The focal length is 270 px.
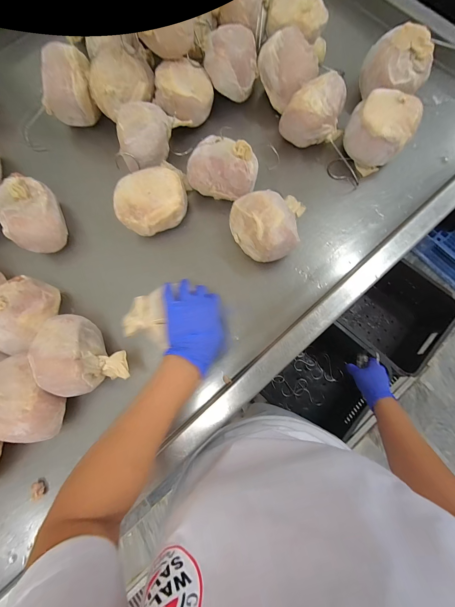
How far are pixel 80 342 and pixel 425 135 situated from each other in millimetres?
789

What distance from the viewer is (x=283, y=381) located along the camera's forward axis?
110.6 cm

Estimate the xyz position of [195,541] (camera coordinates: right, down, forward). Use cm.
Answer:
(-2.7, 19.8, 22.1)

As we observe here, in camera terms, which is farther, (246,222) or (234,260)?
(234,260)

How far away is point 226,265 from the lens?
1.774 feet

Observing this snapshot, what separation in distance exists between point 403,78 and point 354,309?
2.720 ft

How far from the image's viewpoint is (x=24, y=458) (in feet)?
1.49

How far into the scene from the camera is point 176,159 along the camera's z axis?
59.7 cm

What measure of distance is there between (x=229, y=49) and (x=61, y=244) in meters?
0.50

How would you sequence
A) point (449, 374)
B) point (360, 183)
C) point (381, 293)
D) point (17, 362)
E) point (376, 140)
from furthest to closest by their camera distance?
point (449, 374), point (381, 293), point (360, 183), point (376, 140), point (17, 362)

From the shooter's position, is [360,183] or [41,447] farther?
[360,183]

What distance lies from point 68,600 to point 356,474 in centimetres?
25.8

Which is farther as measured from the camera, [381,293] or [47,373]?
[381,293]

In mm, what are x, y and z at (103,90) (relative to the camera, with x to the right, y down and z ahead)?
(-249, -428, 534)

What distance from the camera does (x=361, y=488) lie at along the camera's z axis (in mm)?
231

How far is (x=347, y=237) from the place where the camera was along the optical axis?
525mm

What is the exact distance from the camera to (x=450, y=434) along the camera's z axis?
4.117ft

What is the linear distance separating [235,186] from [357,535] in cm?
50.2

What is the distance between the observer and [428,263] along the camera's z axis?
1.48 meters

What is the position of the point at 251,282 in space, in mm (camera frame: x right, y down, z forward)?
(48, -42, 524)

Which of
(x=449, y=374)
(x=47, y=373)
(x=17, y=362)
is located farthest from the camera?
(x=449, y=374)

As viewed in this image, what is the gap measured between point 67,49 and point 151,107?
0.653 ft

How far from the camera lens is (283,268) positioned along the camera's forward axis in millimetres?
518
